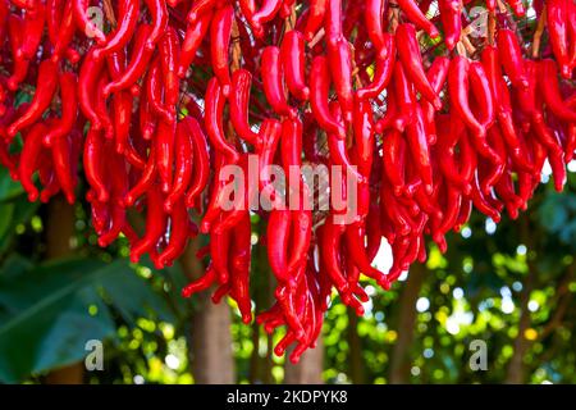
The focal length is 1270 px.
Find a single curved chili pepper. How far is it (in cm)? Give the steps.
Location: (242, 268)
Edges: (245, 214), (245, 323)
Size in the image = 323 − 214 = 109 px
True size ≈ 12.0 cm
Depth = focal length × true size ÷ size in the image = 1270 × 12.0 ÷ 109 = 139.8 cm
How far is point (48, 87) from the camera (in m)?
1.412
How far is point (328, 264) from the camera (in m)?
1.405
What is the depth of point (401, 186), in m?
1.377
